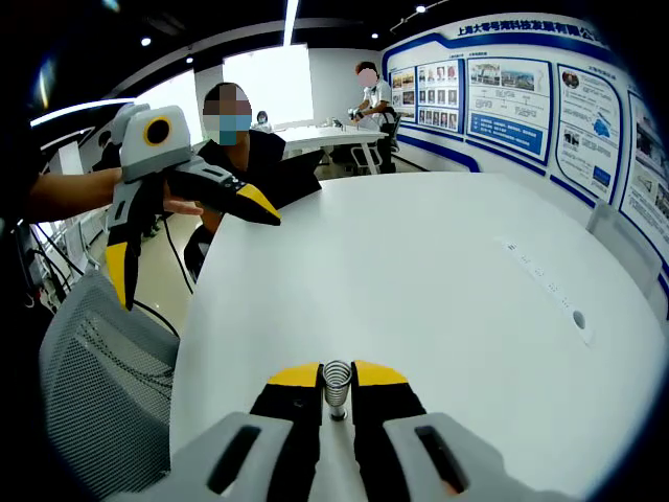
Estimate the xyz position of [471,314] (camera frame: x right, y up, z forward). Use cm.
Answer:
(17.3, -7.1, 24.2)

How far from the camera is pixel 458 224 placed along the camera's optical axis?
1.380 feet

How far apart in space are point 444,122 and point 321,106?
2421mm

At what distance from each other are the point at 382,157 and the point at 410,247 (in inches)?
89.13

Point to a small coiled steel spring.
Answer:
(336, 383)

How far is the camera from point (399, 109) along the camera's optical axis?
3.252 metres

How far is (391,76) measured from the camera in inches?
119.74

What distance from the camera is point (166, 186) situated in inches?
6.81

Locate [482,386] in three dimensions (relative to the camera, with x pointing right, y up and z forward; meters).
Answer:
(0.150, -0.133, 0.166)

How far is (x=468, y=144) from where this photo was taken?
2.087 m

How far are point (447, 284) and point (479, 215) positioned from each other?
28.6 cm

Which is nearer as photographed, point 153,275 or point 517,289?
point 517,289

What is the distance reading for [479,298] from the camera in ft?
0.856

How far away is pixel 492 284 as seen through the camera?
27.7cm

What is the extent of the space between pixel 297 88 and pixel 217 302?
4.493 m

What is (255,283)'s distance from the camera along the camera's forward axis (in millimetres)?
316

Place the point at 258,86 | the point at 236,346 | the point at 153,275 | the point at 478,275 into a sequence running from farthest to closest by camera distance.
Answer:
the point at 258,86 → the point at 153,275 → the point at 478,275 → the point at 236,346

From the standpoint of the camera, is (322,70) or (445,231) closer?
(445,231)
